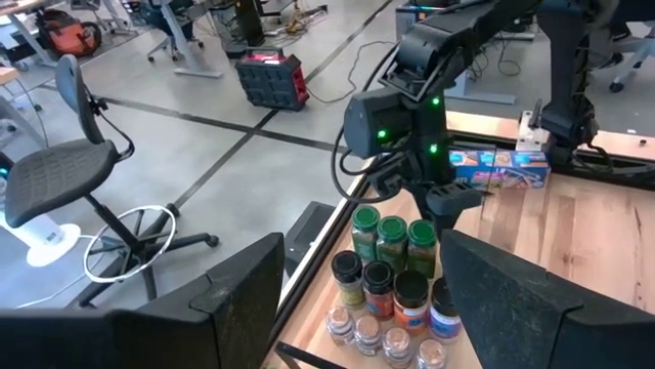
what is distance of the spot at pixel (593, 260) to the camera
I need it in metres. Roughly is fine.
~0.6 m

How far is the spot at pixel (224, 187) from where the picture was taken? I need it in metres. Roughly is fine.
~2.1 m

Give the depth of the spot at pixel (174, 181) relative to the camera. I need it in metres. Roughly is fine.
~2.2 m

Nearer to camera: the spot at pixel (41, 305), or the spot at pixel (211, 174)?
the spot at pixel (41, 305)

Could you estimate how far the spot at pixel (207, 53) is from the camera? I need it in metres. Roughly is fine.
~3.9 m

